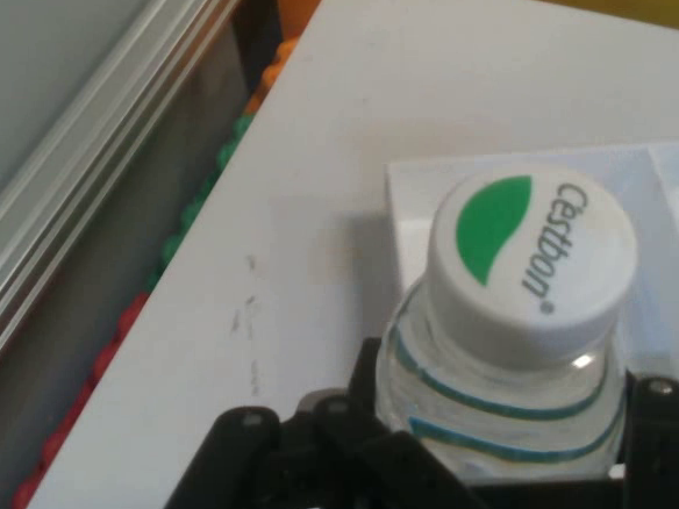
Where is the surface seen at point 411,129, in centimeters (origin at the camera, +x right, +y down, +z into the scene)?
(6.4, -11.3, 63.2)

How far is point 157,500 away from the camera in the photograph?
46.5 cm

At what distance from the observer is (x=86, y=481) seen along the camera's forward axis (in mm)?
471

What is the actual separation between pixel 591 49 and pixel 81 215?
500 mm

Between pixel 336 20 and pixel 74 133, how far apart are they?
0.276 m

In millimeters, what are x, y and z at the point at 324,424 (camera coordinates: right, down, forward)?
(-3, 30, 125)

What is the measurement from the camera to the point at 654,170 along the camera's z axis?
51.9 centimetres

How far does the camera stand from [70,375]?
0.786 meters

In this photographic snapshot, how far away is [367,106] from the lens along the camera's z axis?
2.122ft

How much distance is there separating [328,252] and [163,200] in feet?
1.361

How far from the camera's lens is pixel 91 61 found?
67.2 centimetres

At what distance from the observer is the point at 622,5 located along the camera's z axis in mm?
951

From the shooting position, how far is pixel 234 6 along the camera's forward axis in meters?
0.786

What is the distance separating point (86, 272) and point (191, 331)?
0.290 meters

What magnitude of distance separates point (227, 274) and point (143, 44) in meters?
0.281

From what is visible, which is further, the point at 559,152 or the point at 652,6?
the point at 652,6

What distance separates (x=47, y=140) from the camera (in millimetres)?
623

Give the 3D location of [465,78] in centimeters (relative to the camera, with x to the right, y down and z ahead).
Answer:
(11.9, -16.7, 66.4)

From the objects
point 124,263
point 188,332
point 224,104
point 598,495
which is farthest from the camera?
point 224,104

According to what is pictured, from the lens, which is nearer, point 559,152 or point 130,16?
point 559,152

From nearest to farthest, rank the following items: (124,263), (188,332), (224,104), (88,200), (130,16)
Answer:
1. (188,332)
2. (88,200)
3. (130,16)
4. (124,263)
5. (224,104)

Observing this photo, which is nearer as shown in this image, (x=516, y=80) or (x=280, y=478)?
(x=280, y=478)

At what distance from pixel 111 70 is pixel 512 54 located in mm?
383
